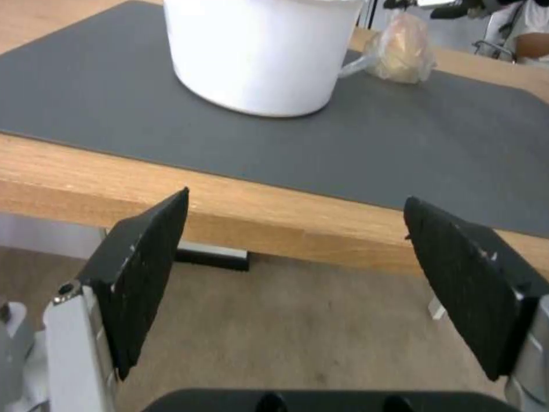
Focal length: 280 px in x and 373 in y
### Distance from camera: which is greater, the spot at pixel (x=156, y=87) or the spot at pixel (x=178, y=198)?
Probably the spot at pixel (x=156, y=87).

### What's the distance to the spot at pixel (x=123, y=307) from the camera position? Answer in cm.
About 8.0 cm.

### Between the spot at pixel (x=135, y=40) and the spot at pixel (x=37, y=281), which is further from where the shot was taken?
The spot at pixel (x=37, y=281), it's more distant.

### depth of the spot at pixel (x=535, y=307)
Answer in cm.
Approximately 7.5 cm.

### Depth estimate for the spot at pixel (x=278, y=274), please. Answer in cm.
Its depth is about 117.5 cm.

